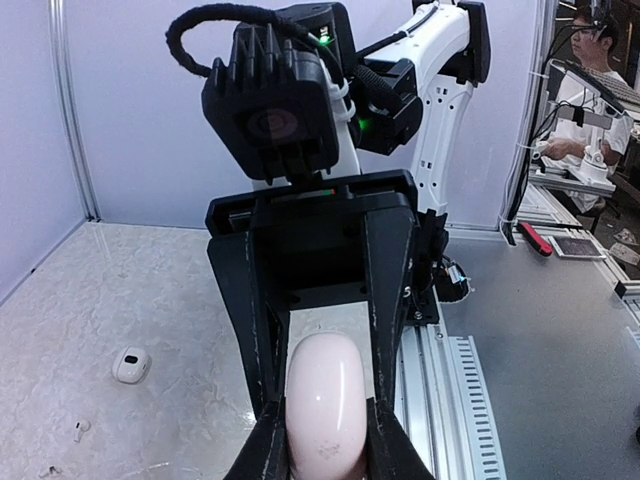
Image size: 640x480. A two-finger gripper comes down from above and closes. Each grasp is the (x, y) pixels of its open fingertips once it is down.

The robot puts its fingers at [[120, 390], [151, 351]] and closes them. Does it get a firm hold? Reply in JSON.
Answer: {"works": true}

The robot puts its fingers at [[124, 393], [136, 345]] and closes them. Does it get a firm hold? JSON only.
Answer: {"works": true}

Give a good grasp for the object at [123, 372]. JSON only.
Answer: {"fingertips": [[108, 380], [155, 355]]}

